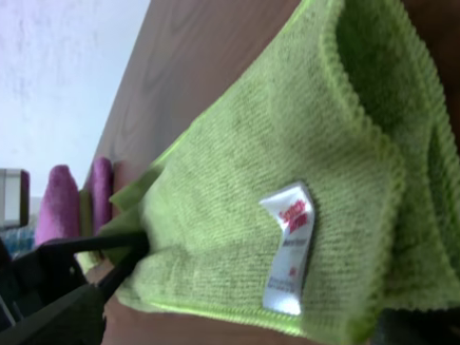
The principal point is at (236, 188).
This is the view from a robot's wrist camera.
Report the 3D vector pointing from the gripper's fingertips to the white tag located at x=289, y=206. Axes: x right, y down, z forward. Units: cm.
(1.7, -2.9, 1.5)
